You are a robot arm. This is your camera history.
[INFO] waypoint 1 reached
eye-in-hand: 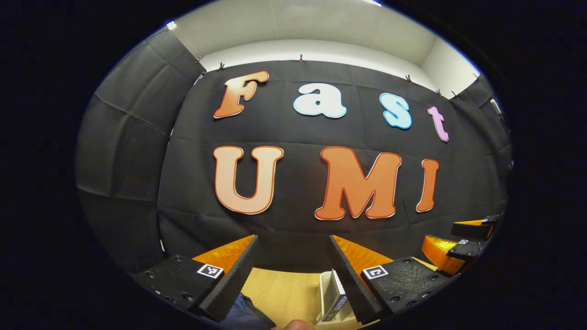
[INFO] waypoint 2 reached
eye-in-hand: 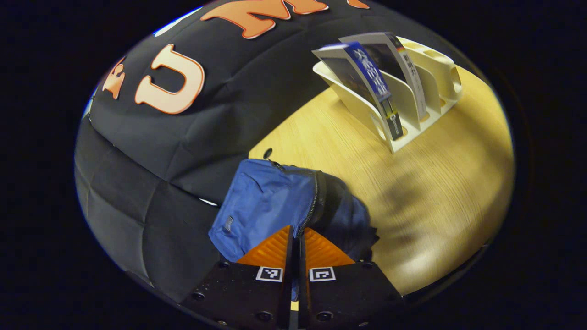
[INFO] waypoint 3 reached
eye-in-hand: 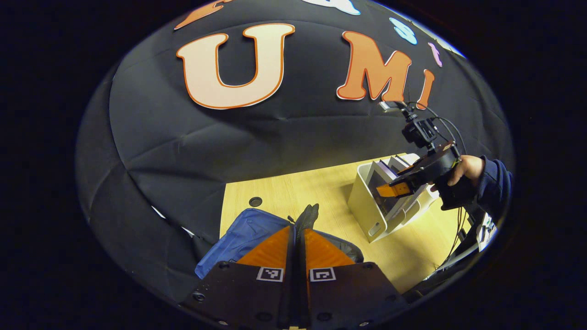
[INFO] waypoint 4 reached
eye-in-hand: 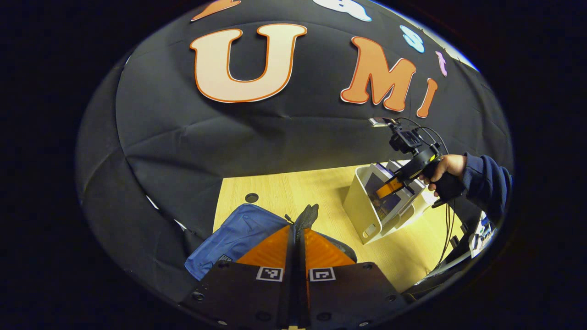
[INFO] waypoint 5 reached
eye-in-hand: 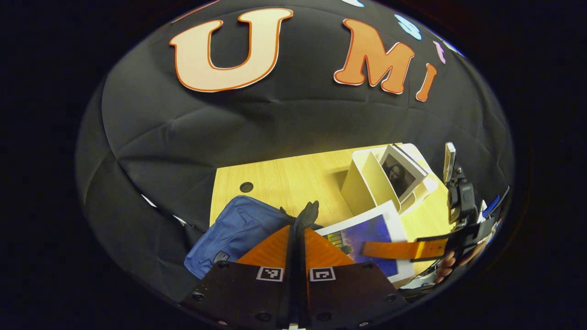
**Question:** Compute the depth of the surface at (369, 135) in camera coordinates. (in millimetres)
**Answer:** 680mm

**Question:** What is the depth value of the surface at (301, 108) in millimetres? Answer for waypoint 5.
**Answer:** 455mm

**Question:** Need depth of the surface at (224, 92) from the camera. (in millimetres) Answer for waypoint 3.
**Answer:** 329mm

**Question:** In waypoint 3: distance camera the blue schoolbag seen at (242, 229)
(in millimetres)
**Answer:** 374mm

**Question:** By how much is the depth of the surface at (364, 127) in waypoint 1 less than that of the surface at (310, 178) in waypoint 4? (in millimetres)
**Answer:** 130mm

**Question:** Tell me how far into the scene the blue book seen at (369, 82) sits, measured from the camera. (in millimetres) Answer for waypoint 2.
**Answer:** 157mm

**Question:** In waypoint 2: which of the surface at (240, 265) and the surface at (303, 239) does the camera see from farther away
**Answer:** the surface at (303, 239)

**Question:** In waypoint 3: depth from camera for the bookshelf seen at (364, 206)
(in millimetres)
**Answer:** 435mm

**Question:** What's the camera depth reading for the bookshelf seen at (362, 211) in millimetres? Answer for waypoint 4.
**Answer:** 437mm

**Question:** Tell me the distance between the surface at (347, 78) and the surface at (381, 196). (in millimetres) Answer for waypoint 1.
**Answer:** 722mm

